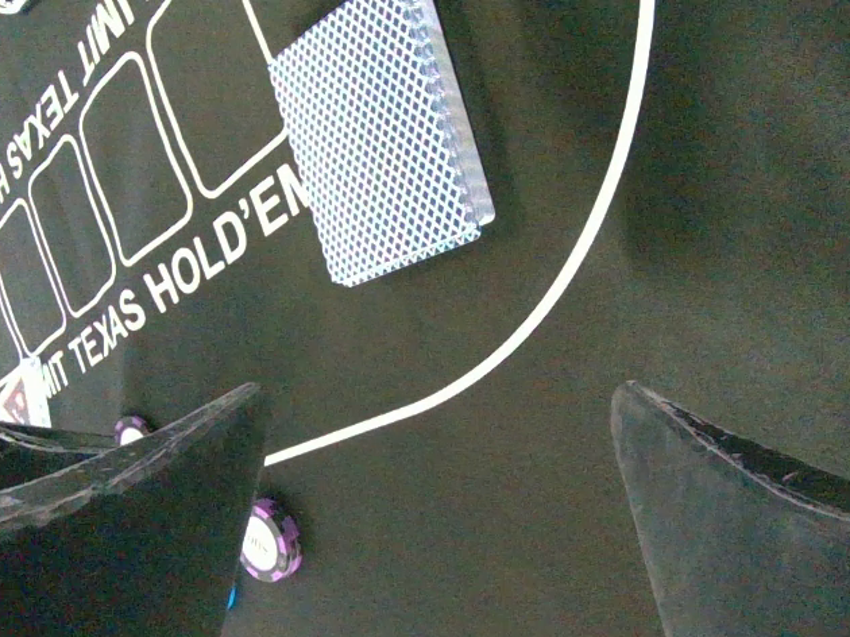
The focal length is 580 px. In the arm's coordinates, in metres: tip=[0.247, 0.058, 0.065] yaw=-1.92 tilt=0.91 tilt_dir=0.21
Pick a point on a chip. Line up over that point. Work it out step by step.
Chip: pixel (270, 547)
Where the gripper would land: (536, 355)
Gap right in the picture ≈ -0.130 m
Gap up in the picture ≈ -0.106 m
Picture right, in the arm's axes = (cos(yaw), sin(yaw)) = (cos(-1.92), sin(-1.92)) = (-0.342, -0.940)
Picture up, in the arm's axes = (-sin(yaw), cos(yaw)) = (0.940, -0.342)
Move = gap right · picture right + gap up · picture up = -0.130 · (-0.342, -0.940) + (-0.106) · (0.940, -0.342) = (-0.055, 0.158) m
Goal = tip + move = (0.247, 0.058) + (-0.055, 0.158) = (0.192, 0.216) m
Length of the move = √((-0.055)² + 0.158²) = 0.167 m
Lined up to begin with (within 0.02 m)? 0.167 ≥ 0.02, so no
